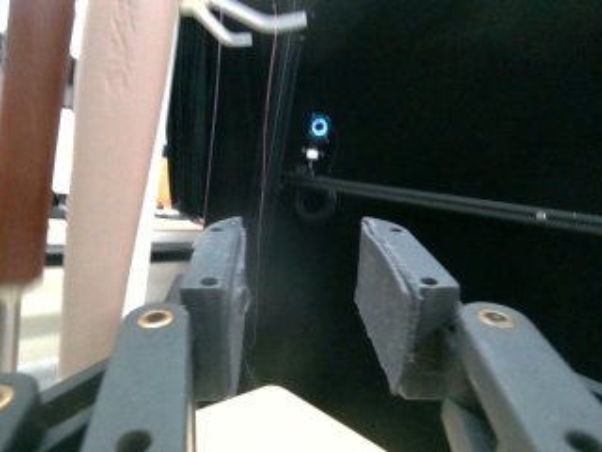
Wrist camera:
(1) Quick one: how much further out is the spot at pixel (315, 403) than the spot at pixel (23, 142)?
Solution: about 136.8 cm
(2) What is the Euclidean distance between the spot at pixel (461, 168) and the spot at pixel (380, 87)?
Solution: about 37.9 cm
(3) Is the spot at pixel (380, 87) more remote from the camera than the spot at pixel (497, 262)? Yes or no?
Solution: yes
(4) At what distance from the camera does the spot at pixel (461, 168) appear?
Solution: about 119.7 cm
(5) Work out how far the spot at pixel (356, 21) is from the camera's viewpoint.
Solution: about 139.3 cm
(6) The spot at pixel (356, 21) from the spot at pixel (497, 262), distance?
Solution: about 89.3 cm
(7) In three-dimensional space, how far apart are the spot at pixel (315, 403) and the spot at pixel (40, 32)?
Solution: about 154.3 cm
(8) How far does the camera sit from the spot at pixel (40, 32)?
Solution: about 11.1 cm
